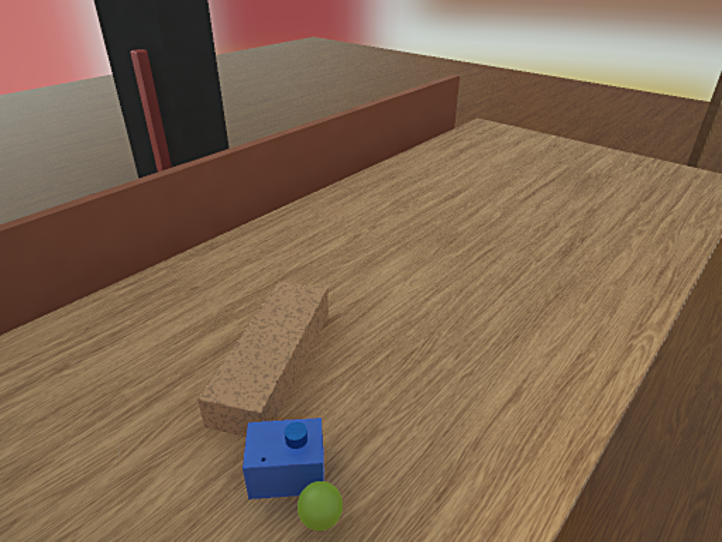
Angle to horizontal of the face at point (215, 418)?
90°.

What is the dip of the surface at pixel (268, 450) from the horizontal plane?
1°.

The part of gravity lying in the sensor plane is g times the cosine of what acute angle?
34°.

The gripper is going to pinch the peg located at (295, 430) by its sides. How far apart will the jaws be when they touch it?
2.1 cm.

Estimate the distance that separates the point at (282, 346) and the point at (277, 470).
16.0 cm.

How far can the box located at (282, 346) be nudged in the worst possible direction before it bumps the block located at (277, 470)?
1.3 cm.

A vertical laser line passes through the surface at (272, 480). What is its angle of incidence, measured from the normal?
90°.

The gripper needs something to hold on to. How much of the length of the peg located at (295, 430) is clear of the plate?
1.3 cm.

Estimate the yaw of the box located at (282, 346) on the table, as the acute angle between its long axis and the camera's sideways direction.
76°.

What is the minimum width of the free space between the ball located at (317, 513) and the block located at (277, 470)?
0.4 cm.

